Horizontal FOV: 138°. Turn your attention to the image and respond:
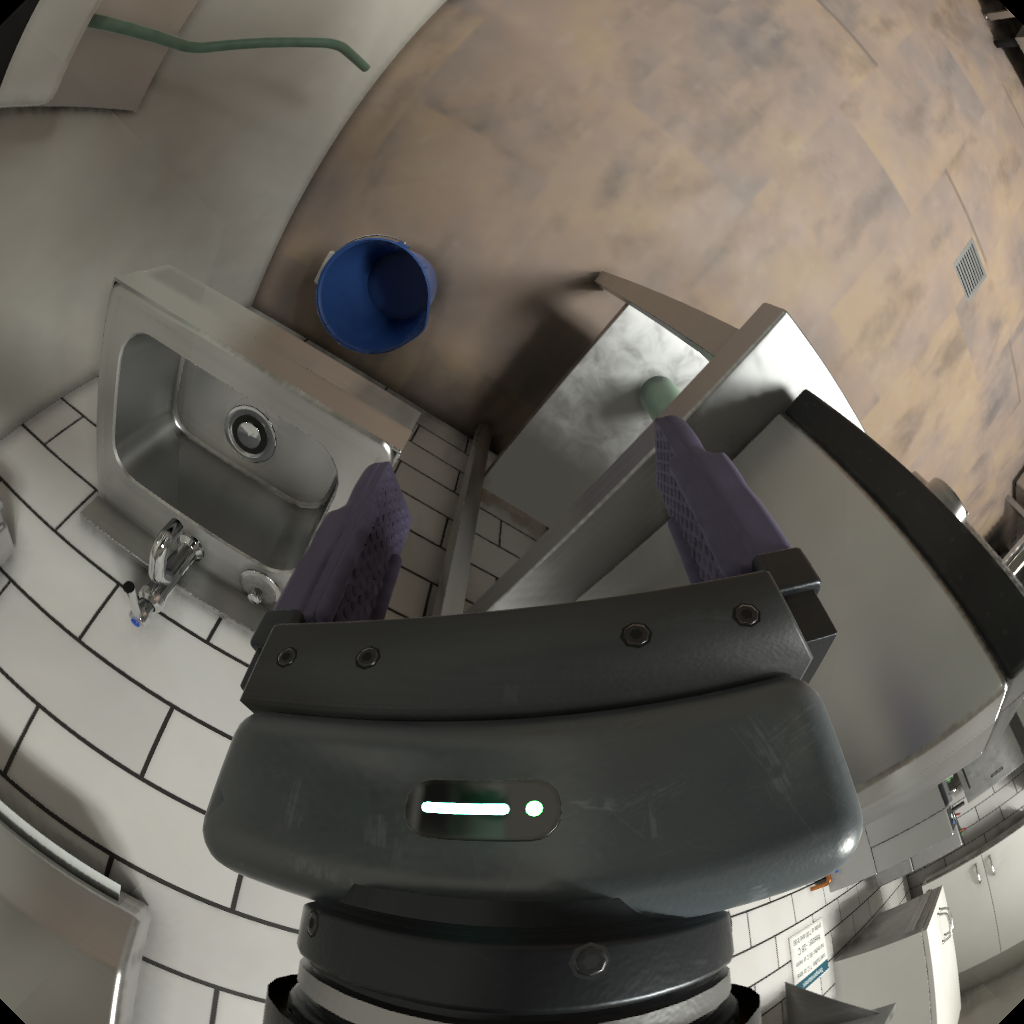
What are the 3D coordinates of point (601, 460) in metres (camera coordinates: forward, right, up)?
(1.030, 0.221, 0.127)

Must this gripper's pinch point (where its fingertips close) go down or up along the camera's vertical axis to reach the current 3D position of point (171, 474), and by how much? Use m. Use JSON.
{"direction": "up", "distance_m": 0.038}

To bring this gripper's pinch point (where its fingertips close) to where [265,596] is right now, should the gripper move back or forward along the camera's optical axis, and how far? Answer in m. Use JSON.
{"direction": "forward", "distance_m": 0.358}

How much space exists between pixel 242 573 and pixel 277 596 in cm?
5.8

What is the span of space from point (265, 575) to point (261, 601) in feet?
0.19

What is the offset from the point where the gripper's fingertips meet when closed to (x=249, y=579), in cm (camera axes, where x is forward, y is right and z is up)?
(34.1, -35.8, -10.6)

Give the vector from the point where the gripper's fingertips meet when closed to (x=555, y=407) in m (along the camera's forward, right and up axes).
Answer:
(0.801, 0.095, 0.225)

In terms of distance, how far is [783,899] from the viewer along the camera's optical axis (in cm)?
65.1

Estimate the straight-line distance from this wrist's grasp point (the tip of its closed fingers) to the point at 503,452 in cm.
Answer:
89.2

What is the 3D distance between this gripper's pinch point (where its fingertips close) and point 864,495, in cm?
22.2

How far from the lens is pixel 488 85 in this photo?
0.71 m

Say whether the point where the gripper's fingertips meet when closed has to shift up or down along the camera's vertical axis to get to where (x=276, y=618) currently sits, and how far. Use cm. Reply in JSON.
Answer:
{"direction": "down", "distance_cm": 4.0}

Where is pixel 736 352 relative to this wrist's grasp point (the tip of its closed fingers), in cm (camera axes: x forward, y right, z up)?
(15.0, 18.2, 11.8)

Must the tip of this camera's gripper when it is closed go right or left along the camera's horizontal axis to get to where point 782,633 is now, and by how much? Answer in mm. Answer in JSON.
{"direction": "right", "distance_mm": 35}

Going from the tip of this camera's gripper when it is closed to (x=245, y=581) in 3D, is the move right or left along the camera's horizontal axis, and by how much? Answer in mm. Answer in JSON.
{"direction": "left", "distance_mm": 368}

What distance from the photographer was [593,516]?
39.0cm

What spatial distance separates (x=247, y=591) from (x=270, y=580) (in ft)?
0.19

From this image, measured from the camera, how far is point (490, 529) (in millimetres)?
1057

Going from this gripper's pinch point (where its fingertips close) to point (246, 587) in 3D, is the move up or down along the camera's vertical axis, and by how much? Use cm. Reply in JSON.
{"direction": "down", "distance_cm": 11.9}

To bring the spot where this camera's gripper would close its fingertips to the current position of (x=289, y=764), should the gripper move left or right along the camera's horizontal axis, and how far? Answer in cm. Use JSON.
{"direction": "left", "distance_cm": 3.7}
